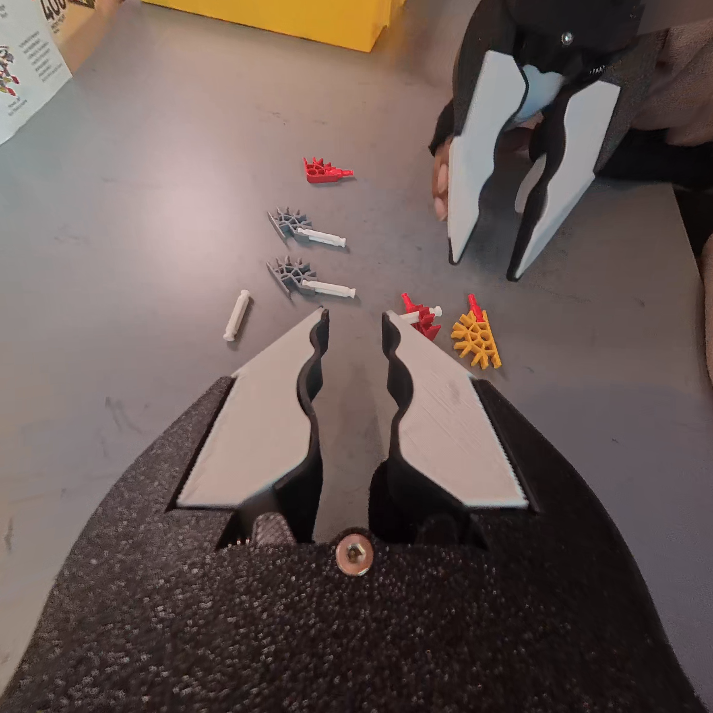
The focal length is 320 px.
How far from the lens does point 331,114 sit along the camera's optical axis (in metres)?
0.290

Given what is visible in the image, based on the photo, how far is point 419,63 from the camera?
0.341 m

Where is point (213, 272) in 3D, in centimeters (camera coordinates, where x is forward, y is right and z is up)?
(20.7, -9.1, 5.4)

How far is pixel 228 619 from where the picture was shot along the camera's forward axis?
0.151 feet

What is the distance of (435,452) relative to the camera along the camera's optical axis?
7.4cm

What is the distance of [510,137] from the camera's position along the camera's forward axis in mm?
229

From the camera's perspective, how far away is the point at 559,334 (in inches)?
8.00

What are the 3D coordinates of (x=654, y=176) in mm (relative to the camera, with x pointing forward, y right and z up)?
(273, 257, 156)

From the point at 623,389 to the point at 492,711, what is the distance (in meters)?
0.207

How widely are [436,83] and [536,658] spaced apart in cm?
43.1

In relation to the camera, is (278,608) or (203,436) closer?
(278,608)

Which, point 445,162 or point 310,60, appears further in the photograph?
point 310,60

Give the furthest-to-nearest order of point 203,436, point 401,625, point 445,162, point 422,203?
point 422,203
point 445,162
point 203,436
point 401,625

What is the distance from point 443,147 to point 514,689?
0.242m

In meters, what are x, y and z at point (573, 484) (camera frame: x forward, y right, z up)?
(0.067, 0.045, -0.026)

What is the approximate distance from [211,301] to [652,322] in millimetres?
284

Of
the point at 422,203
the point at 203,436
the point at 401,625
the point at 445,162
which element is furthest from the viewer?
the point at 422,203

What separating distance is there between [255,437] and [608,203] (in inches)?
12.98

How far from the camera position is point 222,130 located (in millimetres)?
270

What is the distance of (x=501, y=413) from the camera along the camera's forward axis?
0.277ft

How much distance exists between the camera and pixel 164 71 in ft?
0.987

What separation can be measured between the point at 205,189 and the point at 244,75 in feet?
0.534

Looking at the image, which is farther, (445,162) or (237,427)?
(445,162)
